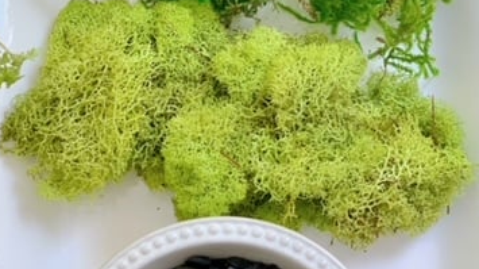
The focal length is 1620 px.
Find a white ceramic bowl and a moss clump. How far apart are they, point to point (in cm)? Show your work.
White ceramic bowl: pixel (221, 245), depth ≈ 66.7 cm
Moss clump: pixel (238, 122), depth ≈ 69.9 cm
Difference across the image ≈ 5.1 cm
Depth difference = 69.9 − 66.7 = 3.2 cm
Distance = √(difference across the image² + depth difference²) = √(5.1² + 3.2²) = 6.0 cm
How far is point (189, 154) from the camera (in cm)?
68.8
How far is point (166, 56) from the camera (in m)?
0.71
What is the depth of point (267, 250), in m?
0.66
